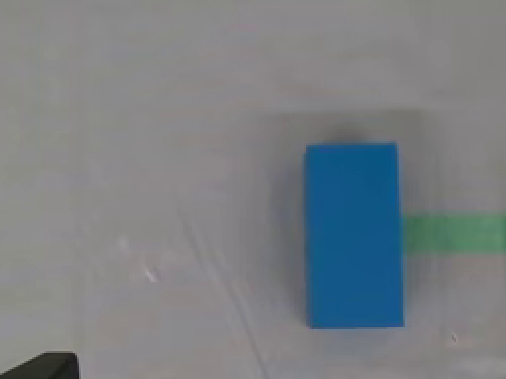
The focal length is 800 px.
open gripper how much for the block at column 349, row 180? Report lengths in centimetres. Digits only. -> 4.0
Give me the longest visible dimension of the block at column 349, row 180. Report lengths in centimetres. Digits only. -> 7.8
